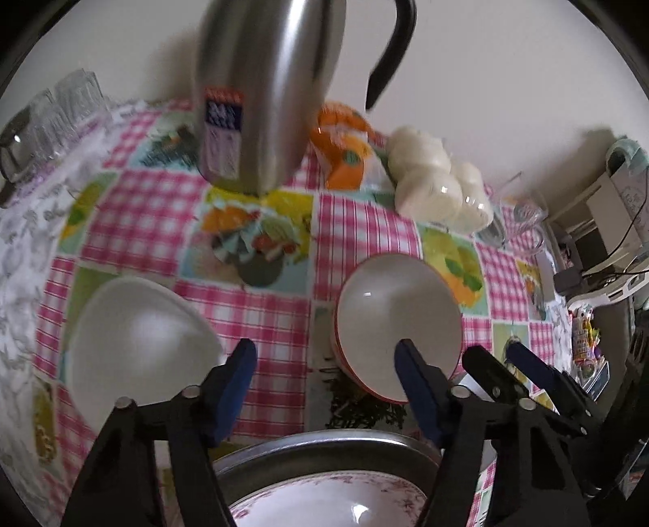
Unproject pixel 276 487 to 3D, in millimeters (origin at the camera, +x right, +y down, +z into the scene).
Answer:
(-28, 124, 107)

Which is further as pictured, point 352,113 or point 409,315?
point 352,113

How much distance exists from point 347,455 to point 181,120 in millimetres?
412

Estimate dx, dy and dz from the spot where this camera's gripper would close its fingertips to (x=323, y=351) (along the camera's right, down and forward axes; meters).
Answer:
(0.000, 0.027, 0.074)

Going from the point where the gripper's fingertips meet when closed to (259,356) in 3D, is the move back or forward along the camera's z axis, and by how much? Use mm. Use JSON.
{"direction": "forward", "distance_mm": 58}

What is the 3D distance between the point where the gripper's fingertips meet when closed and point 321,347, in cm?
7.9

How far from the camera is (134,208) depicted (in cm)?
19.3

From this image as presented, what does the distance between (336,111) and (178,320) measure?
295 millimetres

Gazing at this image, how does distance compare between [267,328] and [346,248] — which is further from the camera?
[346,248]

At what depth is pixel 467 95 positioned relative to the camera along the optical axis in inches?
10.70

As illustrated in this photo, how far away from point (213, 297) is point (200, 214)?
0.085m

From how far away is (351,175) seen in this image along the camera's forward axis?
0.817 feet

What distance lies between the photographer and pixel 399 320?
0.211m

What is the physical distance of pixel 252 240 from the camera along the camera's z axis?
22.1 cm

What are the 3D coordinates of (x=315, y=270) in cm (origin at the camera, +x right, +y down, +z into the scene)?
(-0.8, -0.7, 23.0)

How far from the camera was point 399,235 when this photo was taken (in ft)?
0.895

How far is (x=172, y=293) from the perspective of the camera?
0.128m

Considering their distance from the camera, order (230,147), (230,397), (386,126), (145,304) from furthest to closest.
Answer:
(386,126) > (230,147) > (145,304) > (230,397)

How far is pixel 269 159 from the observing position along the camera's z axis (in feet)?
0.681

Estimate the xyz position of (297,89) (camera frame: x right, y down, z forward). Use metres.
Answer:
(-0.020, -0.145, 0.150)

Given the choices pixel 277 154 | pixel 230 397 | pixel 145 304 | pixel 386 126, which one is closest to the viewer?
pixel 230 397

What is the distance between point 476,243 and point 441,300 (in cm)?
19.8

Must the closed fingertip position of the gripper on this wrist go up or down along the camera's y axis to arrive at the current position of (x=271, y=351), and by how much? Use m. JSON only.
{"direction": "down", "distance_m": 0.025}

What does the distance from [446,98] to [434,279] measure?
0.326m

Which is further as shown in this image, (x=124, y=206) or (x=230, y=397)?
(x=124, y=206)

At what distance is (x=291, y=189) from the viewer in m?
0.259

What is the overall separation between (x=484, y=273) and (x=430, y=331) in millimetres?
179
